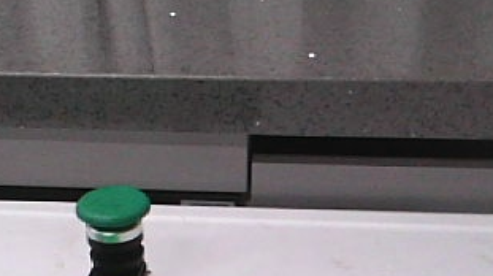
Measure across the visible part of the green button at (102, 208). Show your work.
Real span ≈ 3.7 cm
Opposite edges: (76, 208), (149, 208)
Apparent span = 149 - 76 = 73 px
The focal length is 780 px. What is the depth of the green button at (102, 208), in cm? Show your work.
Distance from the camera = focal length × real span / apparent span = 780 × 3.7 / 73 = 39.5 cm
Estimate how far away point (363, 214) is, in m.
0.536
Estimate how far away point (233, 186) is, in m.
0.559
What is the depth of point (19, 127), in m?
0.534
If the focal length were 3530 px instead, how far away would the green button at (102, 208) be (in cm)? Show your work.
Distance from the camera = focal length × real span / apparent span = 3530 × 3.7 / 73 = 178.9 cm
